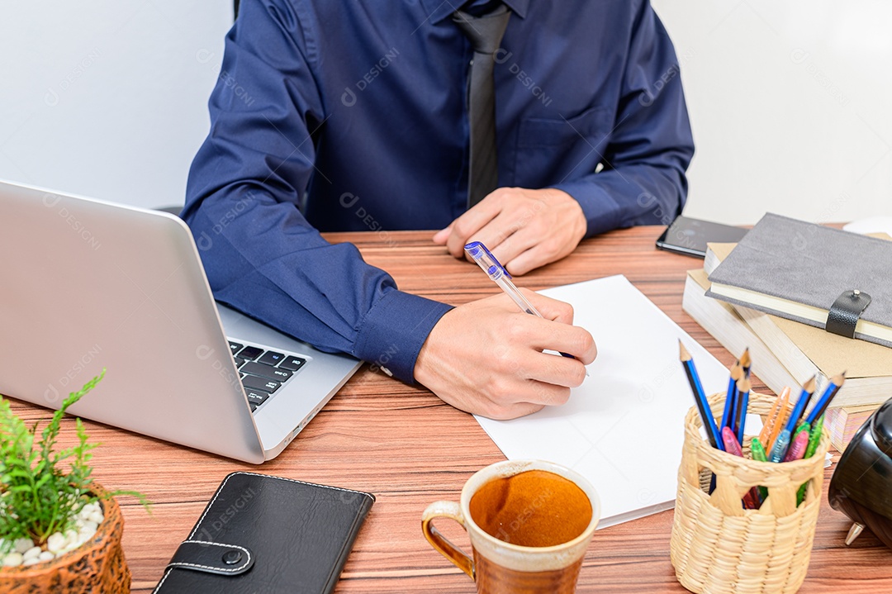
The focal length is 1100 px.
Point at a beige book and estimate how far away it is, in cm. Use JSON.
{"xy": [733, 332], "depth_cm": 82.9}
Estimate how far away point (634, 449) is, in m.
0.722
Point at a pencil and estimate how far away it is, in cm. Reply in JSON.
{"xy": [700, 398], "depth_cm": 58.1}
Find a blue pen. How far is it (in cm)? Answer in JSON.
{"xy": [502, 279], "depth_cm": 79.2}
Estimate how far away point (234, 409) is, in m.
0.673
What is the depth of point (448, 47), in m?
1.118
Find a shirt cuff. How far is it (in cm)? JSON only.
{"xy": [397, 332], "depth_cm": 79.7}
